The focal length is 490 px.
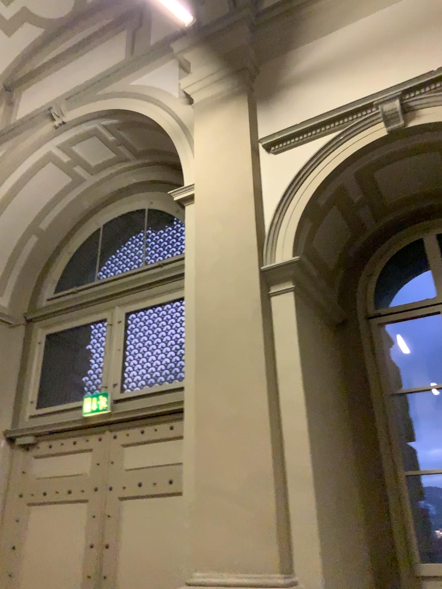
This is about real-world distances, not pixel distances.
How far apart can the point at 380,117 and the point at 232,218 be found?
129 cm

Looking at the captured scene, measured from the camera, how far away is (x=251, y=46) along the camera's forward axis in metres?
4.53

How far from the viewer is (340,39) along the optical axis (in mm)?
4113

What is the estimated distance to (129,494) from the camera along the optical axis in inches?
190

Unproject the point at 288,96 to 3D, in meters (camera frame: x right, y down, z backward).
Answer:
(0.57, -1.62, -4.16)

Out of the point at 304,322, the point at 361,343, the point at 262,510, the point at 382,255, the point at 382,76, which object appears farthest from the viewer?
the point at 382,255

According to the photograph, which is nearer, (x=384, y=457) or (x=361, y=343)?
(x=384, y=457)

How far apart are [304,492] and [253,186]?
7.40ft

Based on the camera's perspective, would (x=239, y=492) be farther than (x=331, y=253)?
No

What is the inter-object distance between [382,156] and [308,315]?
133cm

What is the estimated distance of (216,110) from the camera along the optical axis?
4340 millimetres

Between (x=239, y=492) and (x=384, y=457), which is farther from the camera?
(x=384, y=457)

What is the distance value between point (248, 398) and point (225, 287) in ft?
2.72

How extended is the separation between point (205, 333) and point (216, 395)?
0.47 m

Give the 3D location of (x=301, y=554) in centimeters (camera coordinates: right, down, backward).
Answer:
(44, 145, -267)

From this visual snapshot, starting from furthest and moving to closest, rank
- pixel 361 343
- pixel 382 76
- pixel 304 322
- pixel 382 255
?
pixel 382 255 → pixel 361 343 → pixel 382 76 → pixel 304 322

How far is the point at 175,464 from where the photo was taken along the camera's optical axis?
15.5 feet

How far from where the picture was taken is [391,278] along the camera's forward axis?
4555 millimetres

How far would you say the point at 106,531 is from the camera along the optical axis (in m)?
4.94

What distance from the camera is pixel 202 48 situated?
4.68 meters

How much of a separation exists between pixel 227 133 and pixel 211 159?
25 cm

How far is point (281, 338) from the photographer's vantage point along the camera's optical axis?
3.23 meters

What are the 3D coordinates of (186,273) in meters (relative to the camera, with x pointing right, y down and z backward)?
(-0.26, -0.11, -3.80)
